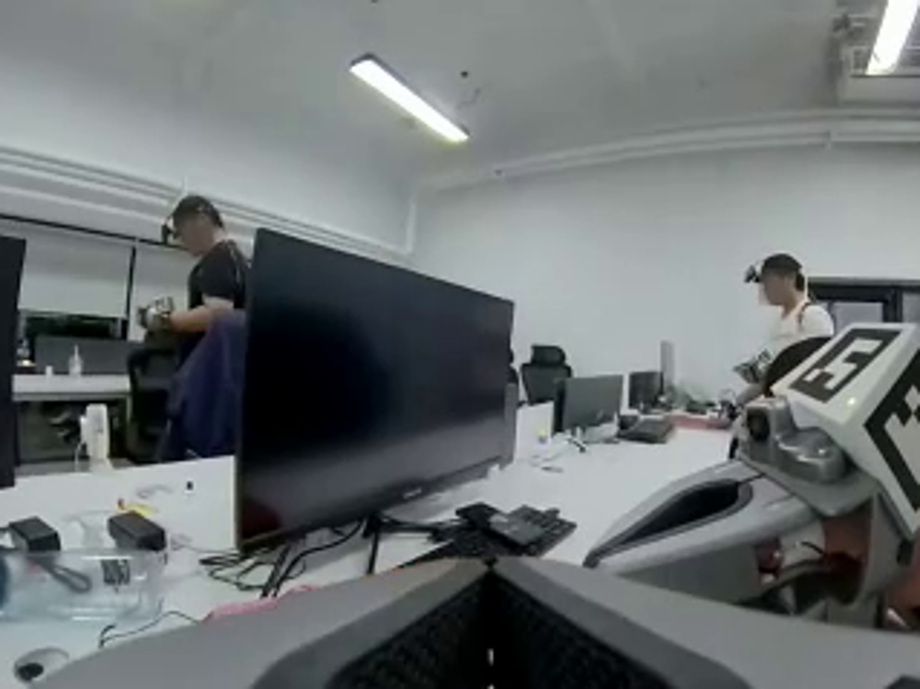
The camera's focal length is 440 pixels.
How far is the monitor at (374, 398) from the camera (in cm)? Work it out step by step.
Physical size ~ 36.8 cm
Endpoints: (366, 514), (384, 264)
Size in the image = sqrt((384 - 366)**2 + (514 - 264)**2) = 251 px
Distance = focal length * physical size / size in the image = 440 * 36.8 / 251 = 64.5 cm
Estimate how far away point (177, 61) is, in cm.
261.8
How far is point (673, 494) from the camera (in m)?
0.220
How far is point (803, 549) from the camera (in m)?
0.156
